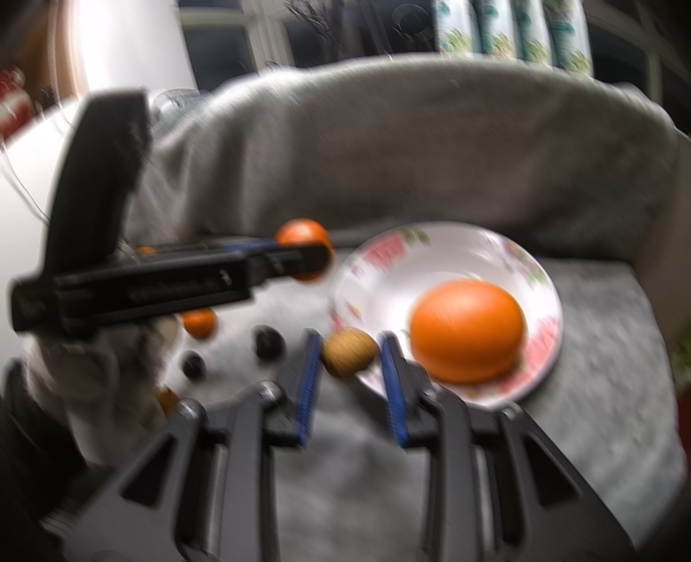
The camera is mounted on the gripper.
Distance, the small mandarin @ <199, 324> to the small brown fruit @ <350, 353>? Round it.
18 cm
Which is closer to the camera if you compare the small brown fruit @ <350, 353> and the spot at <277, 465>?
the small brown fruit @ <350, 353>
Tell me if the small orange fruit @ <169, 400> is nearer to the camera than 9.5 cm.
no
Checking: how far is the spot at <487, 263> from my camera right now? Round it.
22 cm
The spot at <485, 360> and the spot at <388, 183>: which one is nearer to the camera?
the spot at <485, 360>
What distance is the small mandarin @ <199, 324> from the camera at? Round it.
22 cm
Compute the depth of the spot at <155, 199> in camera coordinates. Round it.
34 cm
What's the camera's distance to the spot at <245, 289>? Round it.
9 cm
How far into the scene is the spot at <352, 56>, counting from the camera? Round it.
128 cm
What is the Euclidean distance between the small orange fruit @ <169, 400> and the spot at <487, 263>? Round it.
31 cm
